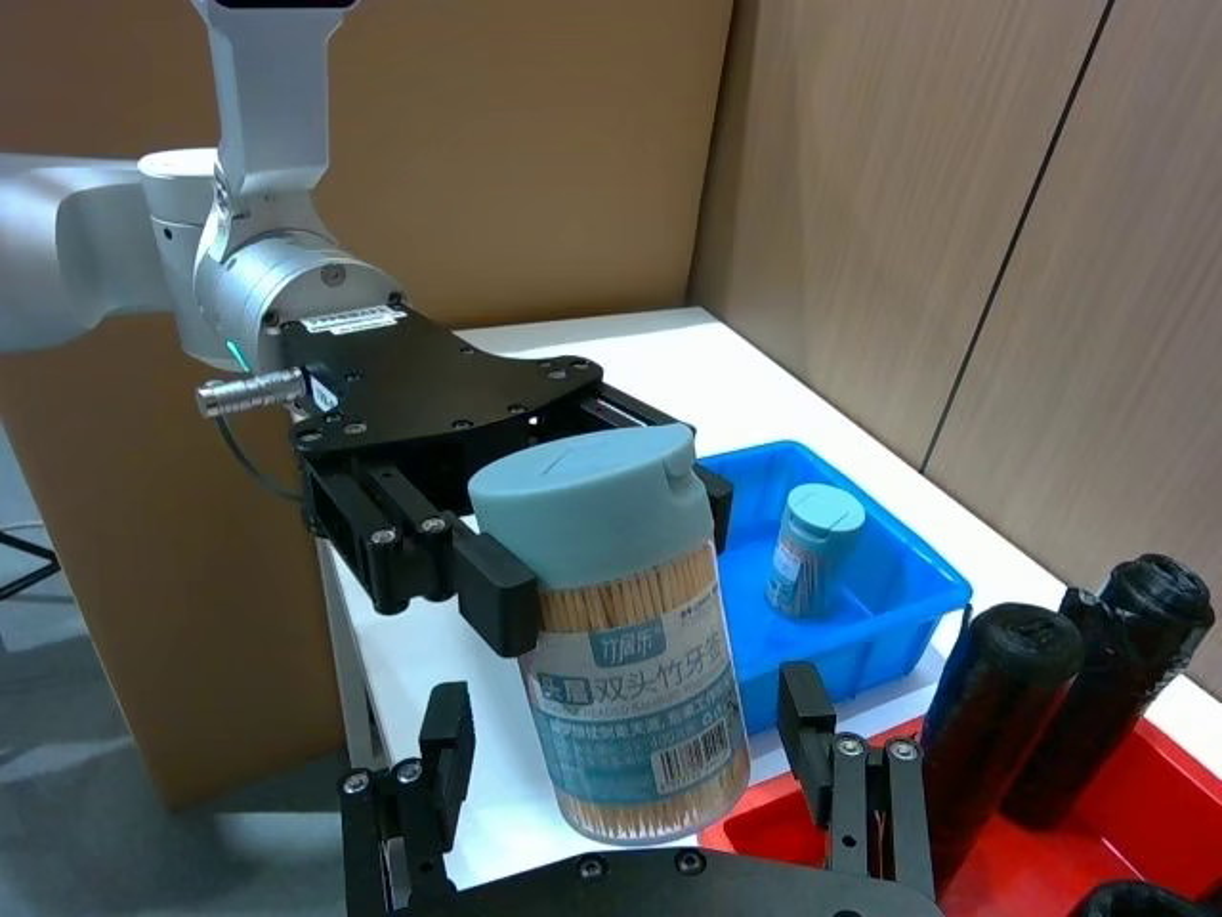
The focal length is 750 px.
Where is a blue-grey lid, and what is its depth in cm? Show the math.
Position in the image: (596, 507)
Endpoints: (491, 533), (698, 481)
Apparent size = √((698 − 491)² + (533 − 481)²) = 213 px
Actual size ≈ 4.3 cm
Distance from the camera = focal length × actual size ÷ apparent size = 750 × 4.3 ÷ 213 = 15.1 cm
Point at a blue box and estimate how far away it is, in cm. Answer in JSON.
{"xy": [892, 587], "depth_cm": 48.4}
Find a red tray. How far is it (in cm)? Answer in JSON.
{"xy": [1148, 820], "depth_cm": 36.8}
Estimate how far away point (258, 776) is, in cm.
104.2
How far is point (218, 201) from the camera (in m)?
0.272
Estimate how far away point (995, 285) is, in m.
0.576
